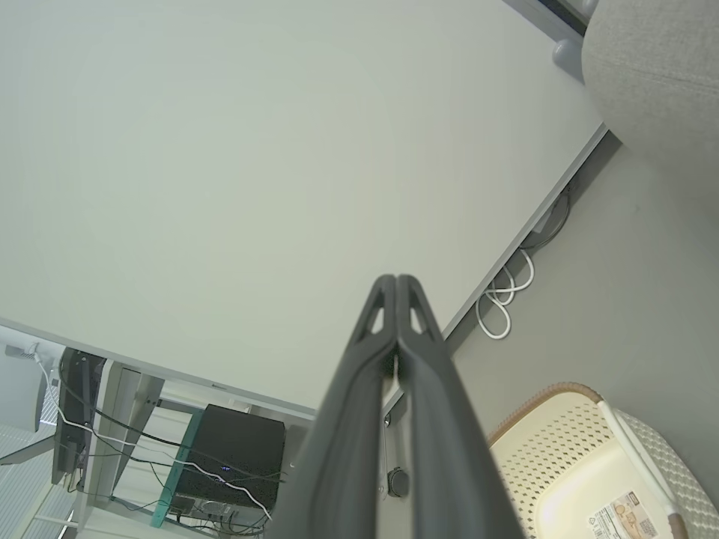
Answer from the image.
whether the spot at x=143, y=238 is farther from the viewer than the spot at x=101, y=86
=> yes
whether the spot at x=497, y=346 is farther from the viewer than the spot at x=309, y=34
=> yes
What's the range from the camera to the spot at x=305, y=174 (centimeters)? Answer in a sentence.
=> In camera coordinates, the spot at x=305, y=174 has a depth of 66.0 cm.
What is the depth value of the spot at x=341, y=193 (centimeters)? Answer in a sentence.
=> From the viewpoint of this photo, the spot at x=341, y=193 is 68.1 cm away.
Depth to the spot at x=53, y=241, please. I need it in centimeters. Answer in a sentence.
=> The estimated depth of the spot at x=53, y=241 from the camera is 71.8 cm.
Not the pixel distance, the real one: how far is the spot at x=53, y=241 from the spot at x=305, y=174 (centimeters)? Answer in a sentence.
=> The vector from the spot at x=53, y=241 to the spot at x=305, y=174 has a length of 49.0 cm.
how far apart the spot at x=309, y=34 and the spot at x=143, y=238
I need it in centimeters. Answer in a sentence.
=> The spot at x=309, y=34 and the spot at x=143, y=238 are 47.3 cm apart.
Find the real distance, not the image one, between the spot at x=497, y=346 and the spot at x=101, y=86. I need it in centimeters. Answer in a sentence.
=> A string stretched from the spot at x=497, y=346 to the spot at x=101, y=86 would measure 85.8 cm.
